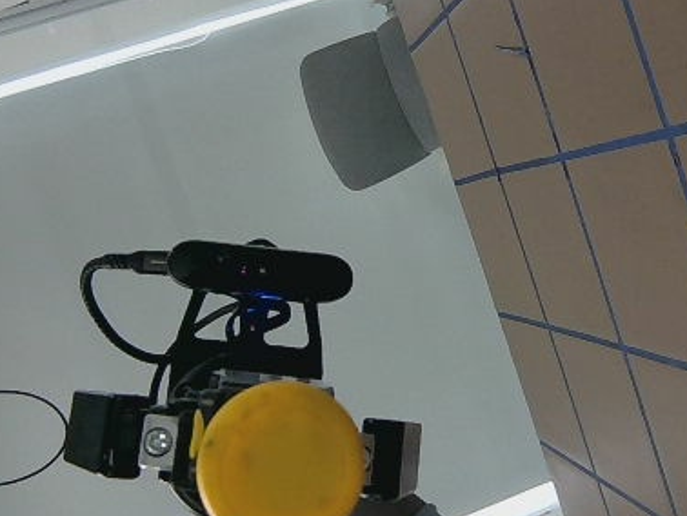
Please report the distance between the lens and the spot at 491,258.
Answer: 1.39 m
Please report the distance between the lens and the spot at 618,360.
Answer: 1.03 m
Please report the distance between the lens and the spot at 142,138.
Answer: 2.45 m
